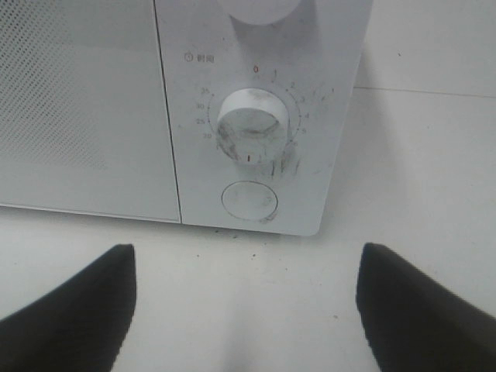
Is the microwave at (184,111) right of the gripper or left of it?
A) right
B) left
B) left
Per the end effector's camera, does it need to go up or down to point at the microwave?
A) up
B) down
A) up
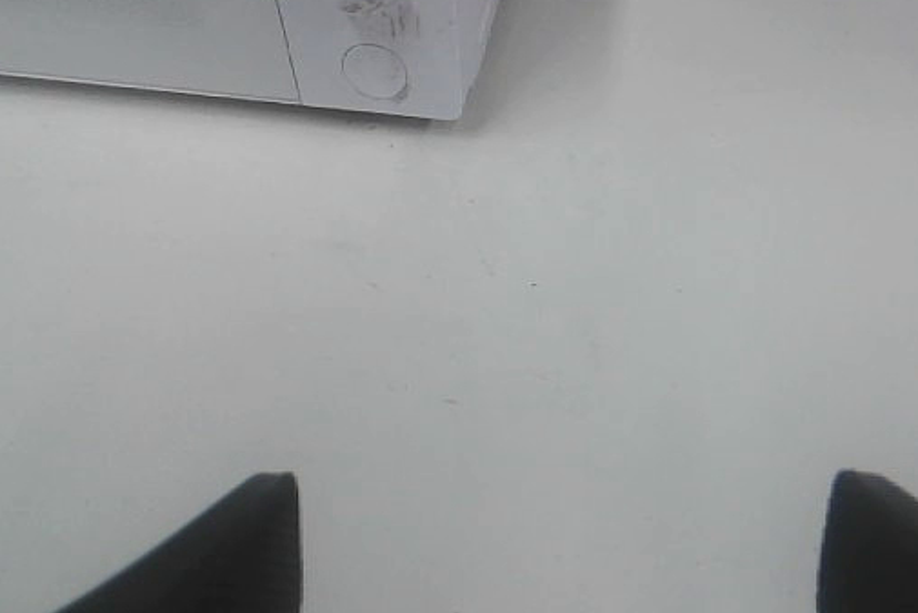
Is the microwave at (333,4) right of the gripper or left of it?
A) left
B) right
A) left
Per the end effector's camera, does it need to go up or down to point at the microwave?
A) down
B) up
B) up
